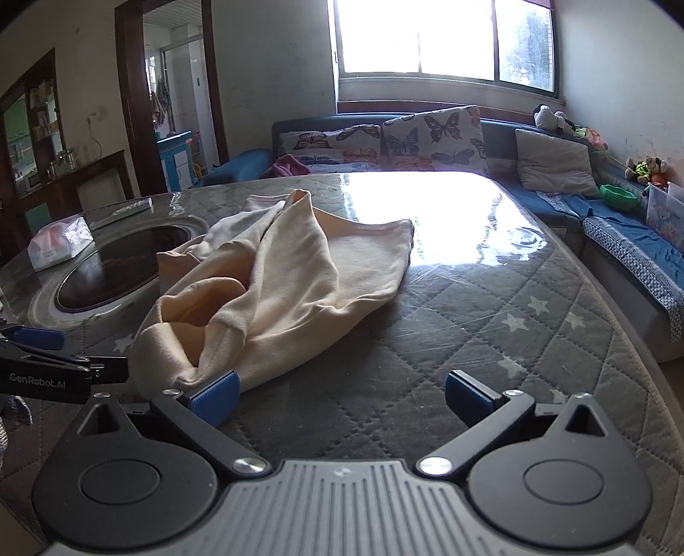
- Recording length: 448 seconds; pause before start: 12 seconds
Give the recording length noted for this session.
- The recording length is 448 seconds.
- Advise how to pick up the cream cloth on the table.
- Pinch one of its raised folds gently and lift slowly so it doesn't drag across the table.
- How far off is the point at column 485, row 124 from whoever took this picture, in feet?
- 5.4 feet
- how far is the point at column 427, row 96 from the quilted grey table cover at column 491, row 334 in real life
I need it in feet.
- 8.5 feet
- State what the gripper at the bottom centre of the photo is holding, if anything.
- It isn't holding anything; its jaws are open.
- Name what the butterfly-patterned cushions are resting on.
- on the blue sofa
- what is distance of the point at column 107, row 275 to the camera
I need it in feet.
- 1.1 feet
